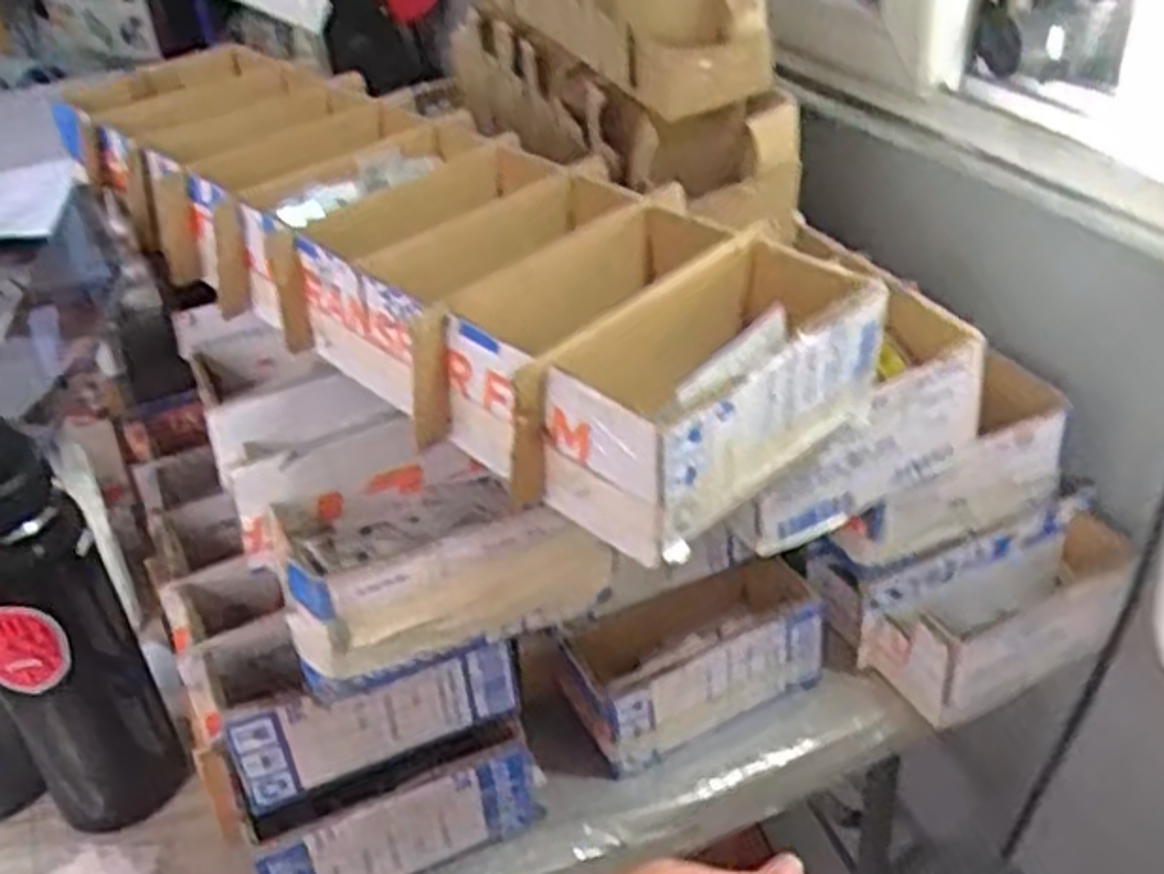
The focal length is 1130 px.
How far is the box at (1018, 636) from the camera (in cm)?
71.7
